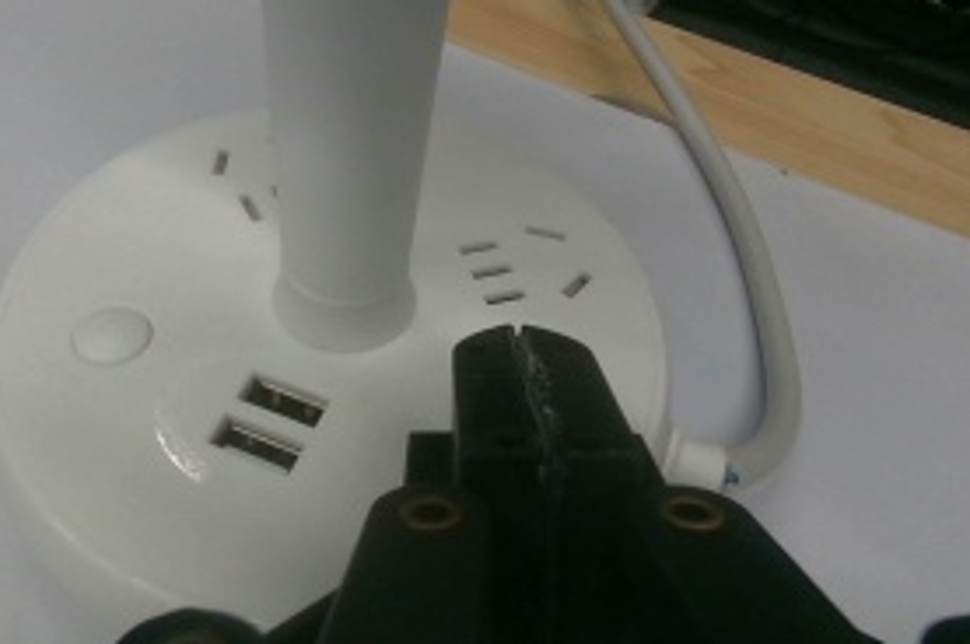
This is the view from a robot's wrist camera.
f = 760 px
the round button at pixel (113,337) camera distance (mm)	123
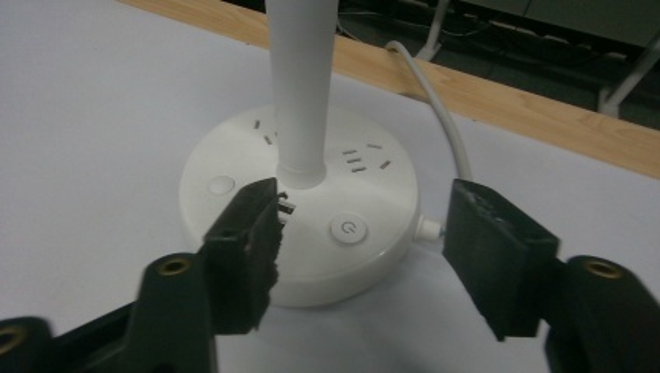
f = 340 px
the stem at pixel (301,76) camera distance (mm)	118
